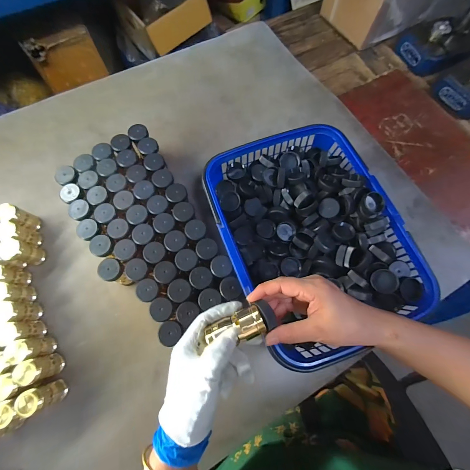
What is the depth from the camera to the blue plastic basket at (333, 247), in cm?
41.2
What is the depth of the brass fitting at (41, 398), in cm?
34.7
